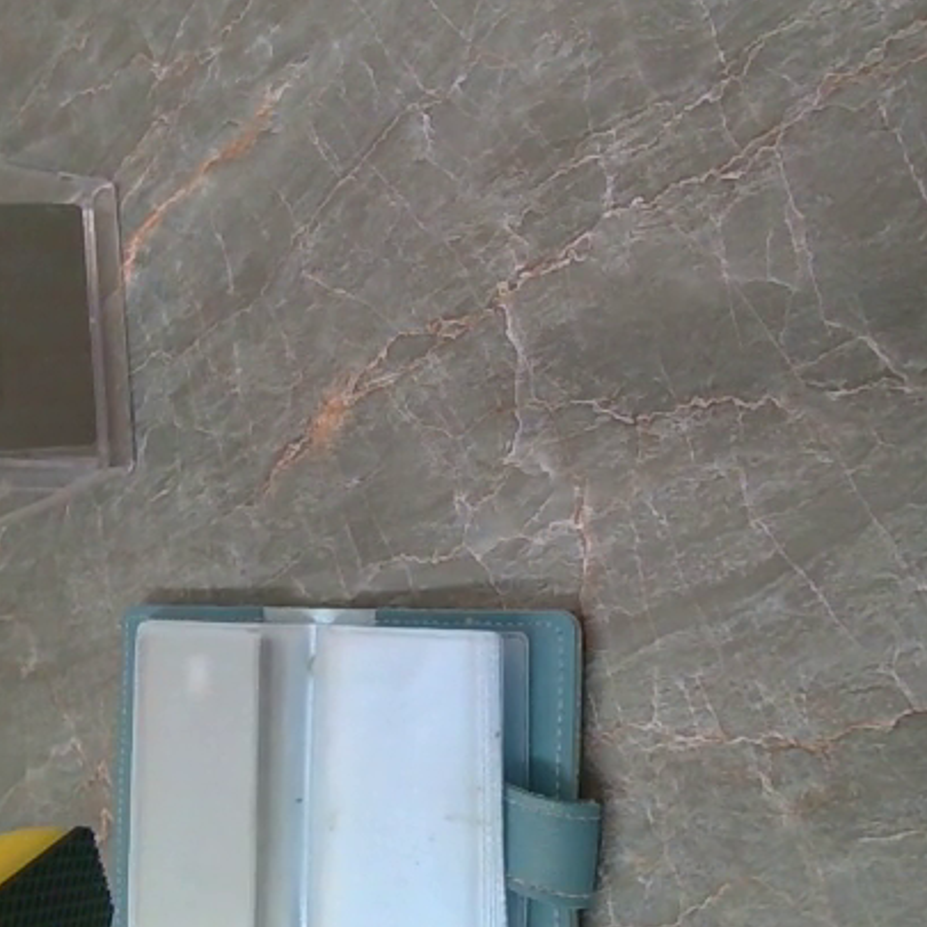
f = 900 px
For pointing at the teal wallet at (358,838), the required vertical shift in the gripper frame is down.
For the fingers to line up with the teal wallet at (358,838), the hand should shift 44 millimeters left.
